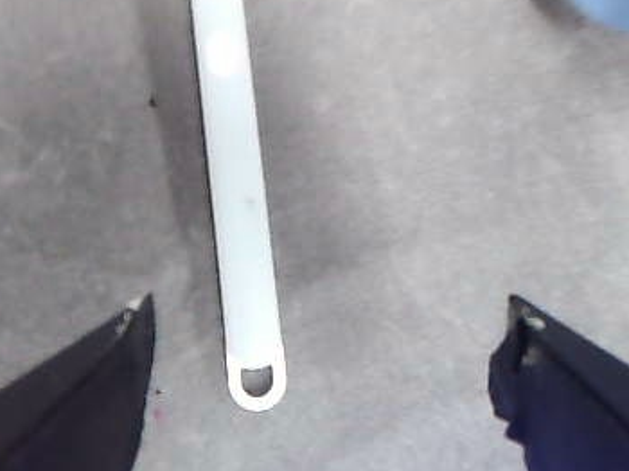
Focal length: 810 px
Query: I need to line up with the handle @ (254, 347). How far sideways?
(a) right: 1 in
(b) left: 1 in
Result: (b)
Query: If the hand keeps moving straight where it points, how far until the fingertips are level with the handle @ (254, 347)?
(a) 2 in
(b) 1 in
(c) 5 in
(d) 3 in
Result: (c)
